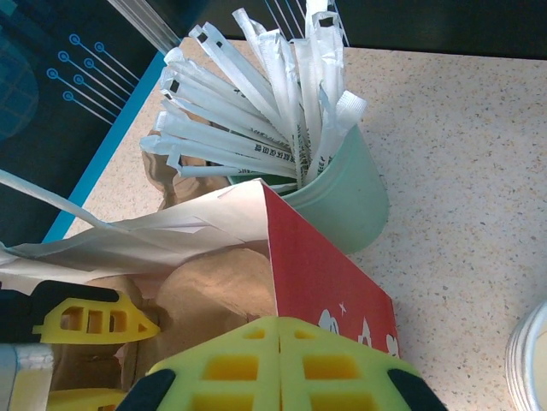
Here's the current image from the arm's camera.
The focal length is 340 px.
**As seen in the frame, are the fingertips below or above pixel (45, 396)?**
In the frame, the fingertips are above pixel (45, 396).

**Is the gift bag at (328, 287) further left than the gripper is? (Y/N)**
N.

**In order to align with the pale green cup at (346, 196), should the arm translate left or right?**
Right for the pale green cup at (346, 196).

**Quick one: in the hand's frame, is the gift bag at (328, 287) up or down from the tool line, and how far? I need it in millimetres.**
For the arm to point straight at the gift bag at (328, 287), its up/down shift in gripper coordinates is 24 mm down.

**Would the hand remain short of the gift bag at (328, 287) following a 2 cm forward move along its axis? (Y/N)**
Y.

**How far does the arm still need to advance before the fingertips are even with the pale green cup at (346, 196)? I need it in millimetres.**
That'd be 171 mm.

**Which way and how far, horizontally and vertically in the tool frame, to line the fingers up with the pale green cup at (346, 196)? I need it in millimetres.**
It's 54 mm to the right and 35 mm down.

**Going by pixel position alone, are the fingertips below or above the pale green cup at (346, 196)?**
The fingertips appear below the pale green cup at (346, 196) in the picture.

